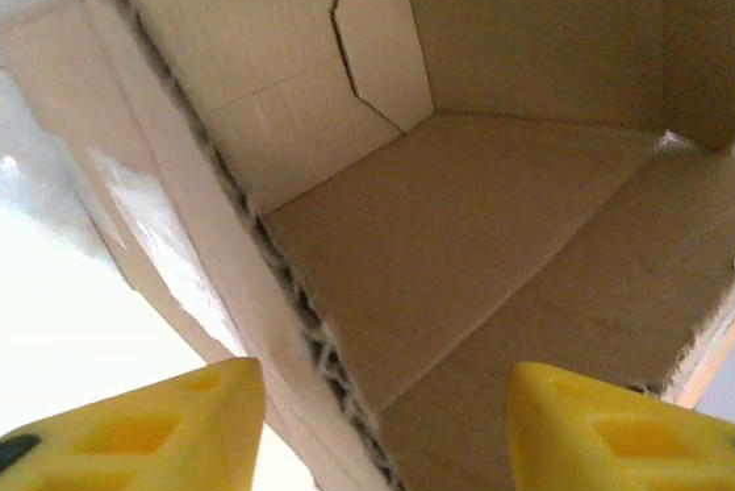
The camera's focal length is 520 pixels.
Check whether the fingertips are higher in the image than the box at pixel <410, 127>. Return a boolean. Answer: False
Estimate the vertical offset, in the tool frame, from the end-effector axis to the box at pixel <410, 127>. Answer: Down: 4.0 cm
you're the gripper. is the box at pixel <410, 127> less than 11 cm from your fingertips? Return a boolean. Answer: False
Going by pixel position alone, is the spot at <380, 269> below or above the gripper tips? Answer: Above
